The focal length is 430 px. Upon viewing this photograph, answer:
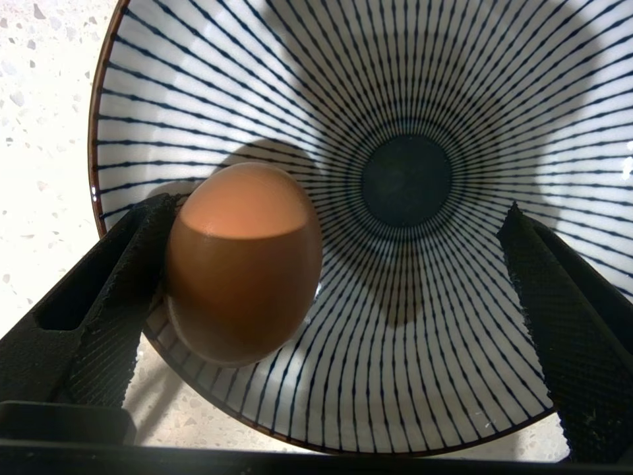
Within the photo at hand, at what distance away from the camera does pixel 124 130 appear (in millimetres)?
109

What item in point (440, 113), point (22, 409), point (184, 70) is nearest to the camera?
point (22, 409)

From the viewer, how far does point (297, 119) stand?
0.131 metres

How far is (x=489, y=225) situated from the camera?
14.8cm

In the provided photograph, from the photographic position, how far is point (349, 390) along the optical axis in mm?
148

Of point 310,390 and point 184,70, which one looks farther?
point 310,390

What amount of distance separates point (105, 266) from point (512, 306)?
132mm

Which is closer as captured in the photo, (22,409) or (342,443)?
(22,409)

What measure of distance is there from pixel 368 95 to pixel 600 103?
0.073 metres

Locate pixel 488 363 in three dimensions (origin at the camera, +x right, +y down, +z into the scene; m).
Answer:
(0.061, 0.045, 0.153)

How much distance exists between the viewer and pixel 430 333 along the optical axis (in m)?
0.154

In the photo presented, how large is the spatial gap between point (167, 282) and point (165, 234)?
0.045 ft

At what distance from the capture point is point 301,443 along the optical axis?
0.446ft

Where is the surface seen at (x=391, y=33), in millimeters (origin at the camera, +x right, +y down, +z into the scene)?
(22, -61, 127)

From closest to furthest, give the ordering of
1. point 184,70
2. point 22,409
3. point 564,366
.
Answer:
point 22,409, point 564,366, point 184,70

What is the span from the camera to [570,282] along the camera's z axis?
0.092 meters

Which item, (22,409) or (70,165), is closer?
(22,409)

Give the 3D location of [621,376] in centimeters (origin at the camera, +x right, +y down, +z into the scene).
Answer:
(5.3, 2.4, 7.5)

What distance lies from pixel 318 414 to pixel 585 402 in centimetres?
8.4

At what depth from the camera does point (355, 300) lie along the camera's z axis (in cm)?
14.9

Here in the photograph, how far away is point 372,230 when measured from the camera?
143 millimetres

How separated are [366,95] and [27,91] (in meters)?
0.103

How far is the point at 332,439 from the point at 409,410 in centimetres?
2.9
